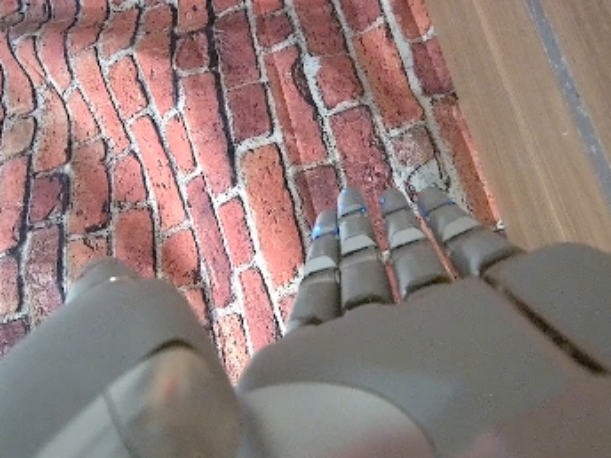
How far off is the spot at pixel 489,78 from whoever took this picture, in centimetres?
around 40.6 centimetres

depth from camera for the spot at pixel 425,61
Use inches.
around 22.6 inches

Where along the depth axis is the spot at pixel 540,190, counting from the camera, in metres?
around 0.368 metres

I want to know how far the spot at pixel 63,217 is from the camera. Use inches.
around 25.4 inches

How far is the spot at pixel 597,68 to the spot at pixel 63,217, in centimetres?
around 70.8 centimetres

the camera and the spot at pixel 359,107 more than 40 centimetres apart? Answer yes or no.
yes

